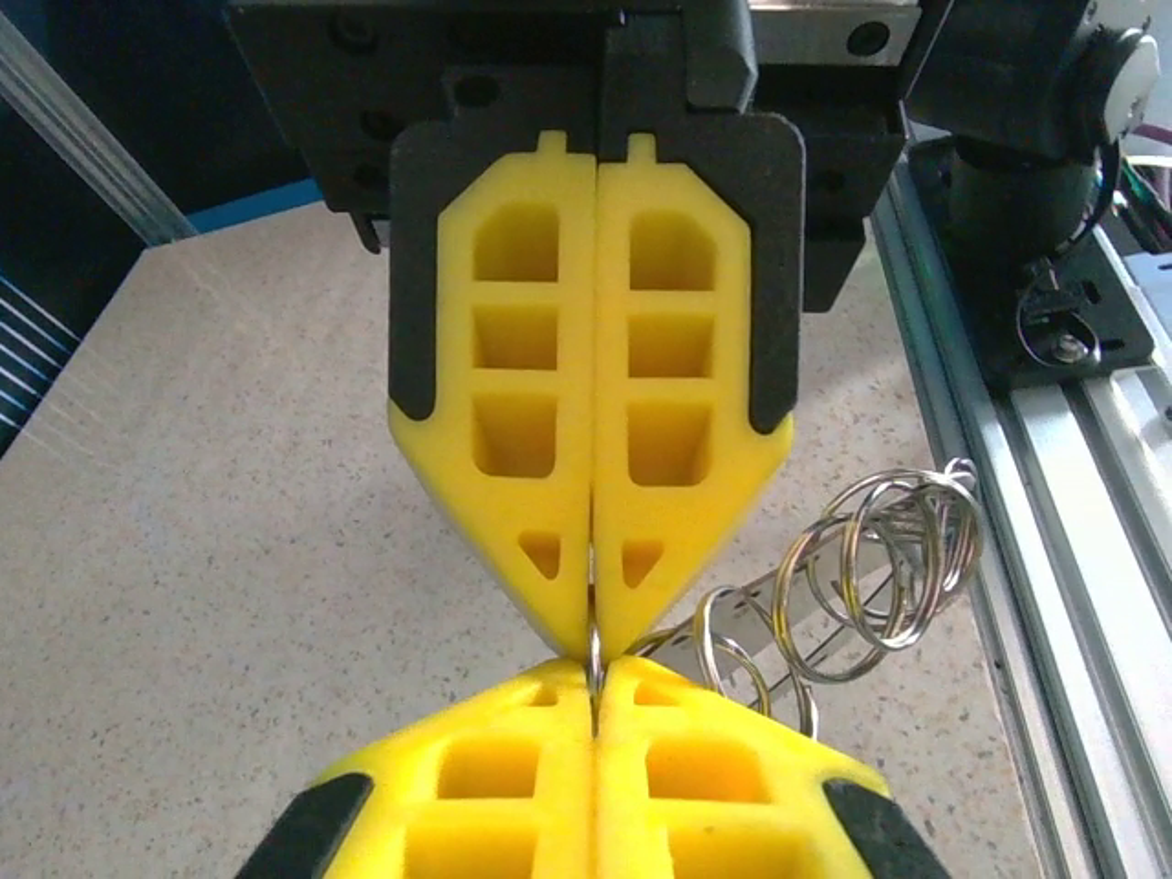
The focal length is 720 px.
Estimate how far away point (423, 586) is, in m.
0.38
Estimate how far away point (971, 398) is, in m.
0.34
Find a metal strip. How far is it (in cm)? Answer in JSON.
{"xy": [33, 90], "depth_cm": 67.1}
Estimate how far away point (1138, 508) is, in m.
0.29
